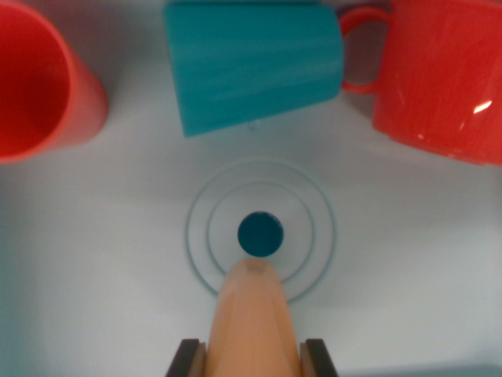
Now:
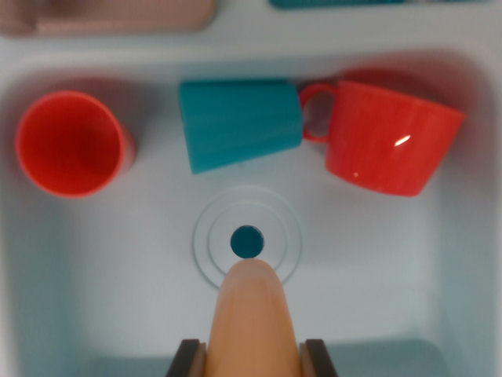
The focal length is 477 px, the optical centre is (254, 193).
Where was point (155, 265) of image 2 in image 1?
[136, 265]
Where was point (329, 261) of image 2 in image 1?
[371, 261]
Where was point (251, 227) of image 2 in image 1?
[266, 214]
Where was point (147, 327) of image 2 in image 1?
[124, 349]
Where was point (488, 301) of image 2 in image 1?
out of view
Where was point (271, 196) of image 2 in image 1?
[292, 172]
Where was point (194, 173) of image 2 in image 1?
[186, 135]
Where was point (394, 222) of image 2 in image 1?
[460, 208]
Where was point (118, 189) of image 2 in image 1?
[83, 161]
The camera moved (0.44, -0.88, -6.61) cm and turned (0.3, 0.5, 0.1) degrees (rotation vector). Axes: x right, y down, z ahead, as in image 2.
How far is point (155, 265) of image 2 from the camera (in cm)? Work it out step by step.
Match in image 1: (136, 265)
Lens distortion: small
With the camera's turn undone = (136, 265) rotated by (-0.3, -0.5, -0.1) degrees = (132, 268)
Parallax in x = 132 - 155 = -23 px
Pixels from centre = 132 - 254 = -122 px
Depth = (focal length · move right - pixels from centre · move ahead) / parallax = (477 · 0.44 - (-122) · (-6.61)) / (-23) = (209.88 - 806.42) / (-23) = -596.54 / (-23) = 25.9 cm
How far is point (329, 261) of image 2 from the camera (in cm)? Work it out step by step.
Match in image 1: (371, 261)
Lens distortion: small
With the camera's turn undone = (371, 261) rotated by (-0.3, -0.5, -0.1) degrees = (367, 263)
Parallax in x = 367 - 329 = 38 px
Pixels from centre = 367 - 254 = 113 px
Depth = (focal length · move right - pixels from centre · move ahead) / parallax = (477 · 0.44 - 113 · (-6.61)) / 38 = (209.88 - (-746.93)) / 38 = 956.81 / 38 = 25.2 cm
